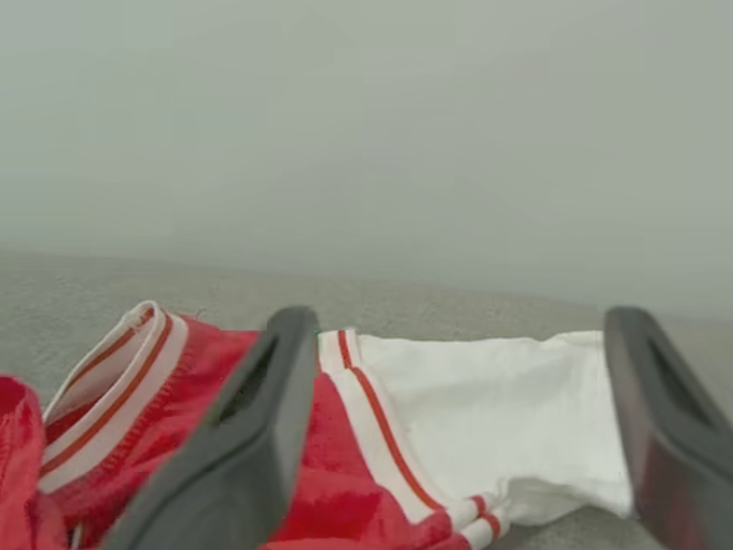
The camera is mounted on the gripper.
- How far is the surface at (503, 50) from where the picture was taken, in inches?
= 19.6
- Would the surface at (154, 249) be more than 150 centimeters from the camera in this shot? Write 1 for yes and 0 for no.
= 0
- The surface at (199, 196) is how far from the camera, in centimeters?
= 64.4
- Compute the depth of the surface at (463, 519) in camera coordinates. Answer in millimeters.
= 209
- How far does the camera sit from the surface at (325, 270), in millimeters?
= 631
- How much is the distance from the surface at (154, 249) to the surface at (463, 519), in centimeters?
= 53.6
